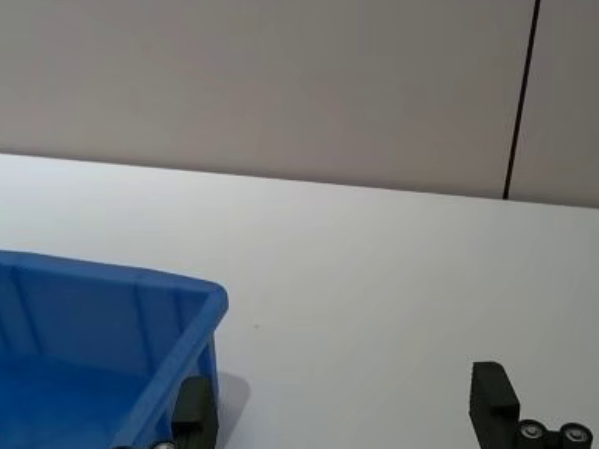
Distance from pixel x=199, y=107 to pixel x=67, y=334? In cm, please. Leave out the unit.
28.3
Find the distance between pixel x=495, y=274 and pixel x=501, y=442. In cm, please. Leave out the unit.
31.5
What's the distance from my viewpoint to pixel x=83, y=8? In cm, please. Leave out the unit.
55.1
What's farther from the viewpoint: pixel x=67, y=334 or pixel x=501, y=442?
pixel x=67, y=334
